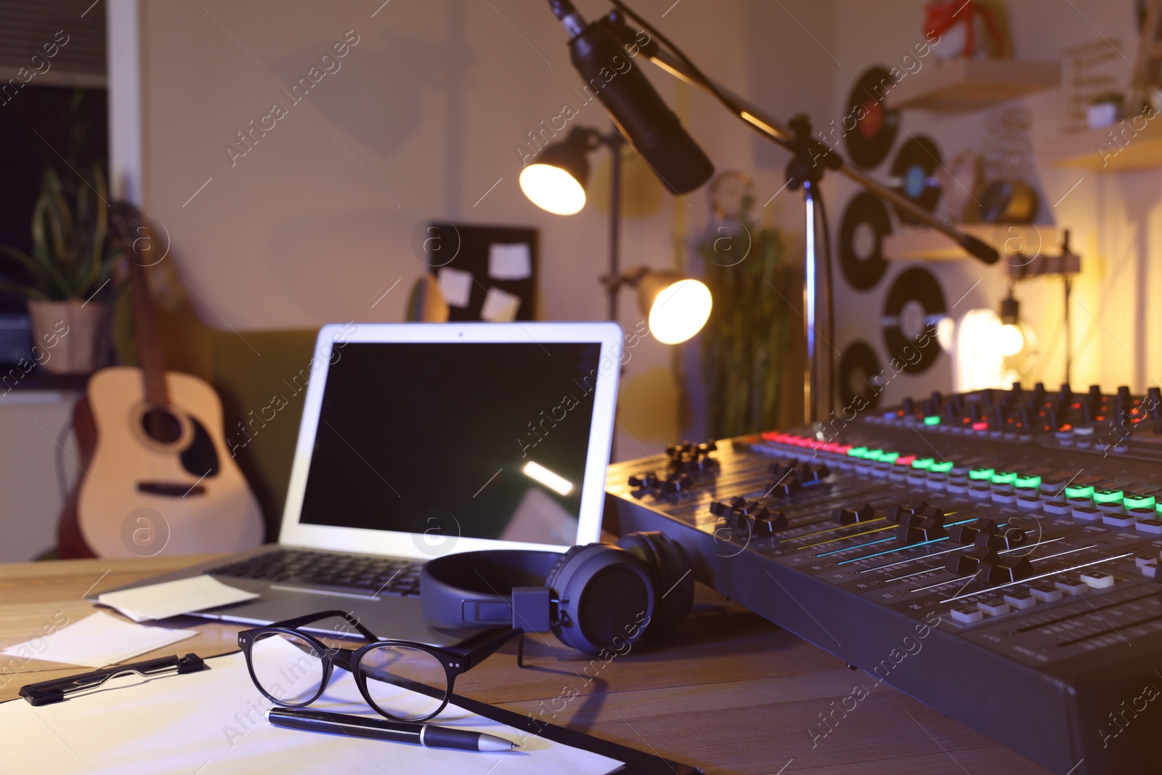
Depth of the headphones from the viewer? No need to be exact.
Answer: I'd estimate 67 centimeters.
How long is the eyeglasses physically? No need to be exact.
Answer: Around 17 centimeters long.
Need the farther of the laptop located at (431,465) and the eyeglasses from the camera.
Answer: The laptop, it's more distant.
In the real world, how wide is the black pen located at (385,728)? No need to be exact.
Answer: Close to 1 centimeter.
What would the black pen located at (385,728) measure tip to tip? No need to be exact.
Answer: Roughly 14 centimeters at its longest.
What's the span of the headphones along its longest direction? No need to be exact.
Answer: 18 centimeters, roughly.
